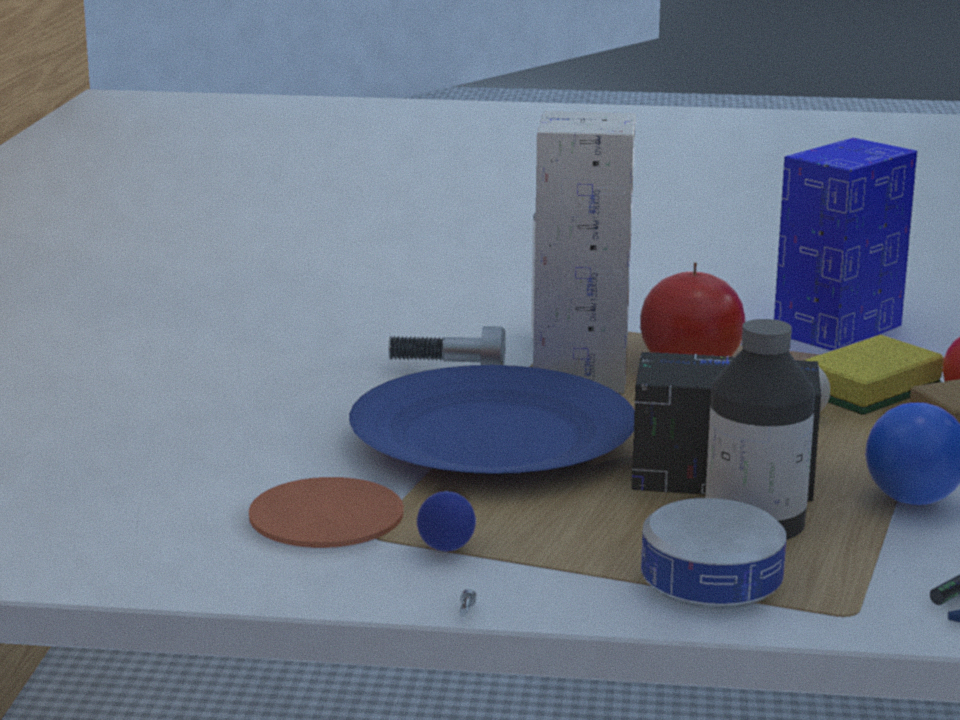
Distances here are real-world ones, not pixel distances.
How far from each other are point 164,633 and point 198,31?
159.22 inches

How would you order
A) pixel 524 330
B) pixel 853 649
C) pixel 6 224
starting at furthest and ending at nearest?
pixel 6 224 → pixel 524 330 → pixel 853 649

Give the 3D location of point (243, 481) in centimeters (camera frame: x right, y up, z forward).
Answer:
(-16.0, -8.2, 122.1)

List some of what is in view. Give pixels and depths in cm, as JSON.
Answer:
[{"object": "box", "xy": [844, 241], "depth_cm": 143.3}, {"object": "bottle", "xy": [762, 427], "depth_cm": 110.6}]

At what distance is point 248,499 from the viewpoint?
1.194m

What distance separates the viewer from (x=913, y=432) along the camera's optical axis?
115.4cm

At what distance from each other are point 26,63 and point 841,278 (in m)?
1.165

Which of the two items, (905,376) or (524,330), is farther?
(524,330)

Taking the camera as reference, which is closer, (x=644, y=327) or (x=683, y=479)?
(x=683, y=479)

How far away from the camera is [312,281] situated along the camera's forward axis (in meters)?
1.637

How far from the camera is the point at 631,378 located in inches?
55.28

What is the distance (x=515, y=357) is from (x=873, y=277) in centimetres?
30.2

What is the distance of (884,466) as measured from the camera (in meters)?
1.163

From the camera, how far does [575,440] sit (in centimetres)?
127.5

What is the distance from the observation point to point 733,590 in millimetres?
1043

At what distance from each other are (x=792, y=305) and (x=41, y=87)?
1147mm

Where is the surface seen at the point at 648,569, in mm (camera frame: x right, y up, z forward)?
(100, -124, 1069)

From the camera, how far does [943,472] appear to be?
1152 mm
